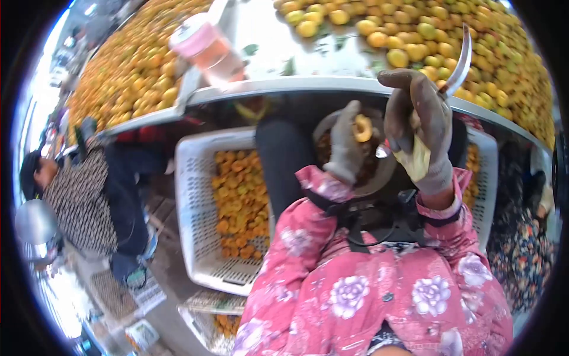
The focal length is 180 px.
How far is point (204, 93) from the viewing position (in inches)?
11.83

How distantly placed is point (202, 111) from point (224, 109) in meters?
0.10

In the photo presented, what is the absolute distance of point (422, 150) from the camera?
12.8 cm

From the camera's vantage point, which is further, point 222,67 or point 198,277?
point 198,277

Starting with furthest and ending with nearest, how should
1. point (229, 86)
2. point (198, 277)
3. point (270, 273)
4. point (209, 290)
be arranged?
point (209, 290)
point (198, 277)
point (229, 86)
point (270, 273)

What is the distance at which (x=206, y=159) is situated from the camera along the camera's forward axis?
715 millimetres

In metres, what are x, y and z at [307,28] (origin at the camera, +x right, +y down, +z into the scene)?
(0.036, -0.317, 0.297)

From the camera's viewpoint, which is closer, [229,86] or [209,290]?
[229,86]

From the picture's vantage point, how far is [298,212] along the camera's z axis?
293 mm

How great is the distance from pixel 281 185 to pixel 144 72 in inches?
23.96

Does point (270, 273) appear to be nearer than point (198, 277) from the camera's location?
Yes

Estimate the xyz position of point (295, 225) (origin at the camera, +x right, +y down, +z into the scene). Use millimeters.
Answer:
(8, 83, 291)

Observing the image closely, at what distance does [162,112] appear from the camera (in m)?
0.34

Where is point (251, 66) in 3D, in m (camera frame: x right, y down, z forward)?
(-0.085, -0.237, 0.341)

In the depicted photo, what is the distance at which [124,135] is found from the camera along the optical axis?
0.56 meters

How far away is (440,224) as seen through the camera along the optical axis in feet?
0.62

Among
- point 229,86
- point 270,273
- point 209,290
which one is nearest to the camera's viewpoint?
point 270,273

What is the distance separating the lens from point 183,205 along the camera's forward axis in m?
0.56

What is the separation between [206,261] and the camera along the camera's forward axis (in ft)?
2.19

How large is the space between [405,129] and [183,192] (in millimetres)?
653

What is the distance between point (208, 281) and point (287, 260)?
0.48 m

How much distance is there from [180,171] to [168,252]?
815 mm

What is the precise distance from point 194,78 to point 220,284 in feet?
2.17
